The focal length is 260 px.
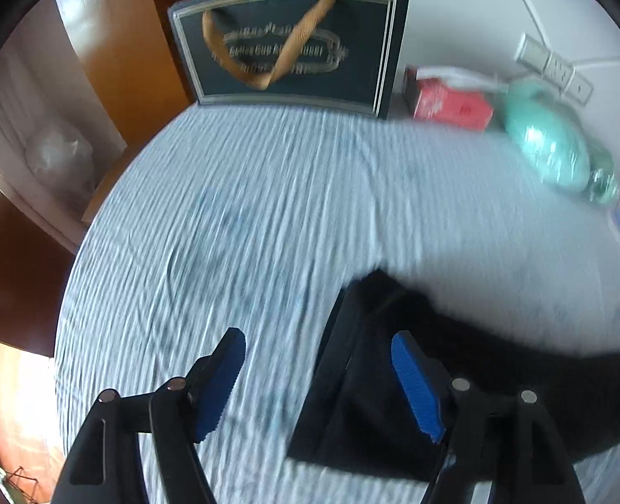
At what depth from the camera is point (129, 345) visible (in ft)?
0.560

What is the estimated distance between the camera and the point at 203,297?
0.188 m

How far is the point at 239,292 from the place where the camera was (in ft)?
0.624

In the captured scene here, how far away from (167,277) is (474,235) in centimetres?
28.0

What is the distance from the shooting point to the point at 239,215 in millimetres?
221

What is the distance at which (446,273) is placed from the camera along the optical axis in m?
0.191

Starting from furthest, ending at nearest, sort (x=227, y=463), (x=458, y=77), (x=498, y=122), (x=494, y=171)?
(x=498, y=122) > (x=494, y=171) > (x=458, y=77) > (x=227, y=463)

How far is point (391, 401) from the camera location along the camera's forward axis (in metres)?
0.145

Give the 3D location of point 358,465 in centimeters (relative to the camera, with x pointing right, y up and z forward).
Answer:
(3.2, -14.3, 12.7)

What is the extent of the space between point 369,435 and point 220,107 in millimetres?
402

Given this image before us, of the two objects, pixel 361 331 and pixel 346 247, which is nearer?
pixel 361 331

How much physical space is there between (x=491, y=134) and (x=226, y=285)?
0.394 metres

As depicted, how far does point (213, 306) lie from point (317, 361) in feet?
0.289

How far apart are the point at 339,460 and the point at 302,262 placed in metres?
0.151

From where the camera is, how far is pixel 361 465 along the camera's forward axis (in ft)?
0.414

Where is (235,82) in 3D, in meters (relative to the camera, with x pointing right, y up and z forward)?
(-0.094, 0.214, 0.263)

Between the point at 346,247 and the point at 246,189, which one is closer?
the point at 346,247

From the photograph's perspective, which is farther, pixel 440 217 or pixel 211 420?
pixel 440 217

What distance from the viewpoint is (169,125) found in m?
0.299

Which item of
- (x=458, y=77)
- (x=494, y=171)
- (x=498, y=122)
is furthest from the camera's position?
(x=498, y=122)

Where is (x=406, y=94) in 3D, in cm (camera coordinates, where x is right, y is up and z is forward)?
(13.0, 21.9, 28.8)

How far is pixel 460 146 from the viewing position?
0.854ft

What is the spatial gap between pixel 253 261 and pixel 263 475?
167 mm
